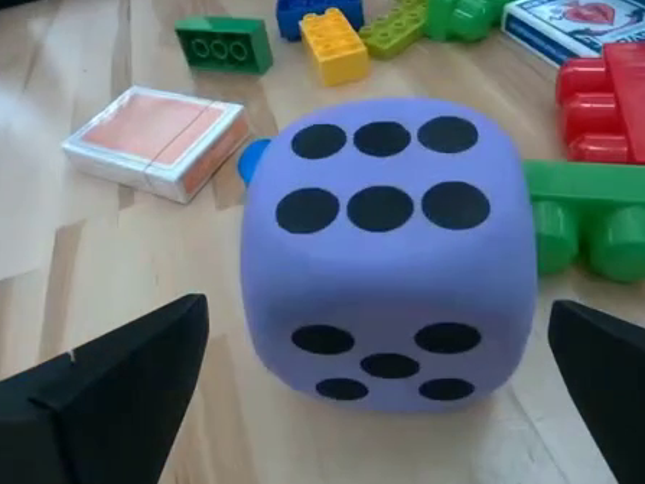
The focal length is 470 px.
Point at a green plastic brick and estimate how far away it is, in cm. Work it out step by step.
Location: (606, 205)
Edge pixels: (600, 274), (605, 164)
Apparent size = √((605 - 600)² + (274 - 164)²) = 110 px
Actual size ≈ 4.3 cm
Depth = focal length × actual size / apparent size = 470 × 4.3 / 110 = 18.4 cm
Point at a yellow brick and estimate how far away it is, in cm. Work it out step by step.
Location: (338, 51)
Edge pixels: (312, 57), (357, 35)
Apparent size = √((357 - 312)² + (57 - 35)²) = 50 px
Actual size ≈ 3.2 cm
Depth = focal length × actual size / apparent size = 470 × 3.2 / 50 = 30.1 cm
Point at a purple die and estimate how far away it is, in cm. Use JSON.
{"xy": [388, 246], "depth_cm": 10.7}
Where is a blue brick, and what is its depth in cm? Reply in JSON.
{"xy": [299, 3], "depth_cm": 34.7}
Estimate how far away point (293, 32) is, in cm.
34.7
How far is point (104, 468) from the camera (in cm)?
6.9
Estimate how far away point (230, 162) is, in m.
0.27
